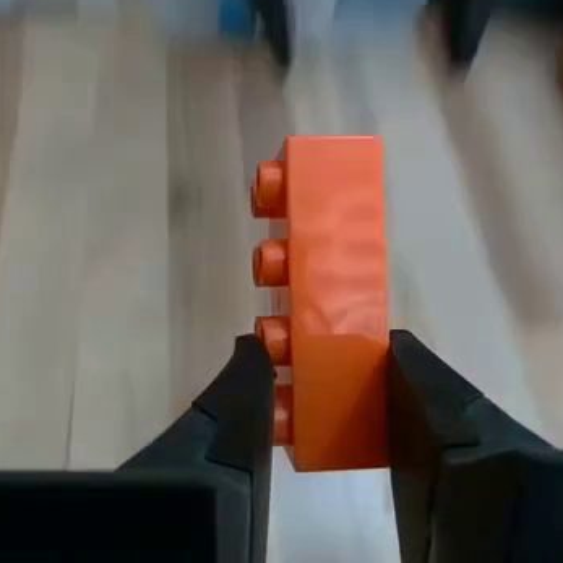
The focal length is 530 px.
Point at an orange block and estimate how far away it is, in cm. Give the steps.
Pixel: (320, 260)
Endpoints: (316, 136), (325, 468)
Size in the image = √((325 - 316)² + (468 - 136)²) = 332 px
Real size ≈ 6.4 cm
Distance = focal length · real size / size in the image = 530 · 6.4 / 332 = 10.2 cm
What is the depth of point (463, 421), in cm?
6.9
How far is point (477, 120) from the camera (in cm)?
34.3
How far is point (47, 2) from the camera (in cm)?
35.1
